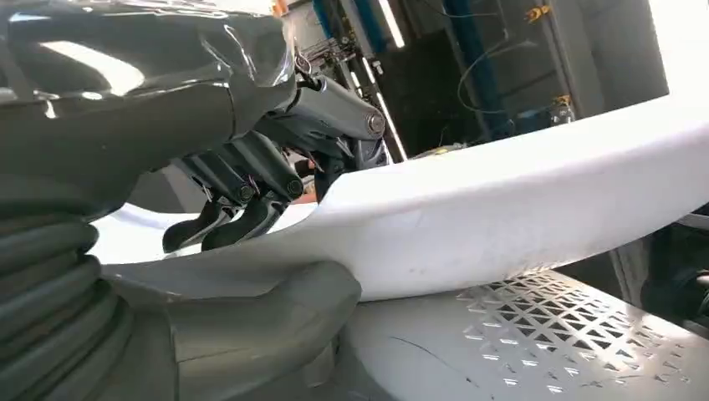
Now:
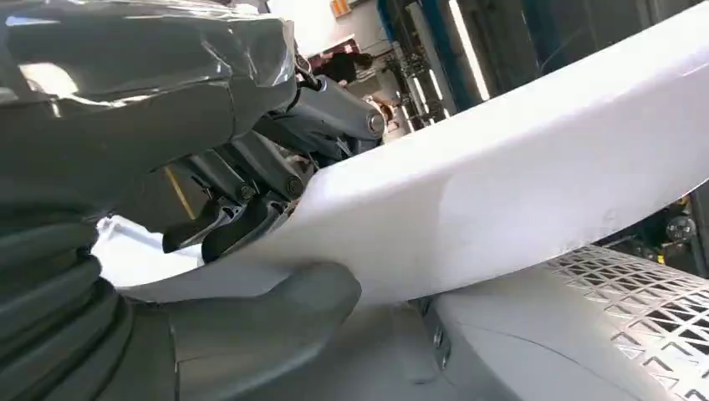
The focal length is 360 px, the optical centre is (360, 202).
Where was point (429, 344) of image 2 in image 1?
[330, 352]
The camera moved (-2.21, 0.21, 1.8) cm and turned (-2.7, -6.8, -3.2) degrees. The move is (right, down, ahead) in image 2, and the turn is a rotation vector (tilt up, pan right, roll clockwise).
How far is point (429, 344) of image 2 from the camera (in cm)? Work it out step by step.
Same point in image 1: (330, 352)
Lens distortion: small
With the camera's turn undone = (330, 352) rotated by (2.7, 6.8, 3.2) degrees = (365, 331)
Shift in x = 365 - 429 = -64 px
Pixels from centre = 365 - 360 = 5 px
Depth = (focal length * move right - pixels from centre * move ahead) / shift = (360 * (-2.21) - 5 * 1.8) / (-64) = (-795.6 - 9) / (-64) = -804.6 / (-64) = 12.6 cm
